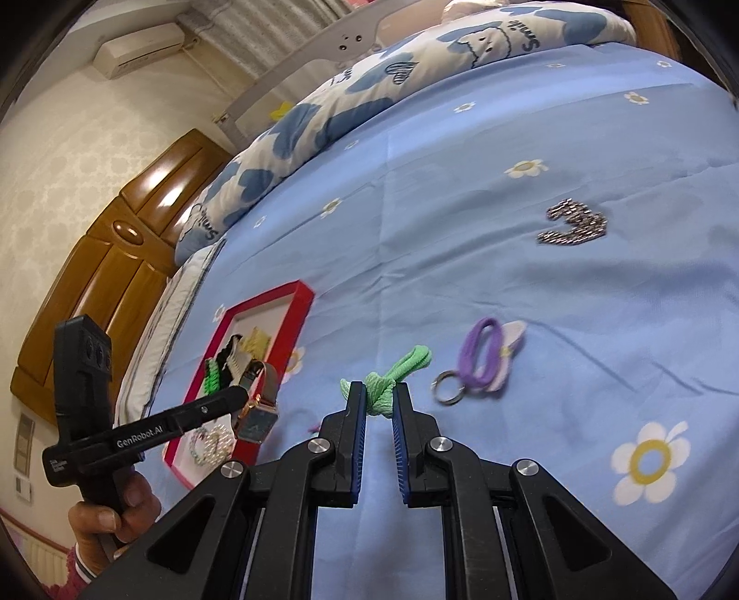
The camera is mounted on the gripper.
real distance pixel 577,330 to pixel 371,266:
222 mm
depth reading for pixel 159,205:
1029 mm
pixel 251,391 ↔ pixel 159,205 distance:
1412 mm
